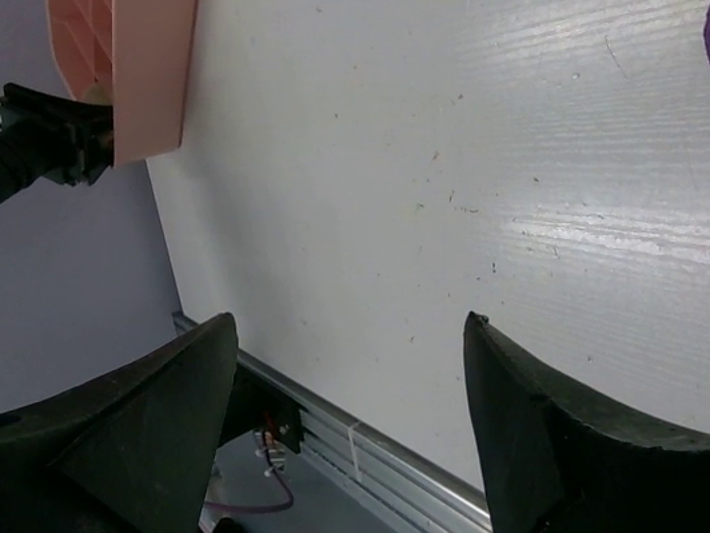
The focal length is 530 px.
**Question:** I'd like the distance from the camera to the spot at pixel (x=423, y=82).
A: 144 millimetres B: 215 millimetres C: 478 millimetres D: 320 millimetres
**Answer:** D

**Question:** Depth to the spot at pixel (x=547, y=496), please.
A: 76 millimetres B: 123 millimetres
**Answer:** A

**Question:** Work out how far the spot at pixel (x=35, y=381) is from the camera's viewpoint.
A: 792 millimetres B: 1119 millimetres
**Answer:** A

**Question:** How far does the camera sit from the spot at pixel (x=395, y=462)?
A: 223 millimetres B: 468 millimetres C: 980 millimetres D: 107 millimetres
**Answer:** B

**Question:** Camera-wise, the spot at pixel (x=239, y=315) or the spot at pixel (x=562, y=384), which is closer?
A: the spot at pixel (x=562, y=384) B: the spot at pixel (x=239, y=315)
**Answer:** A

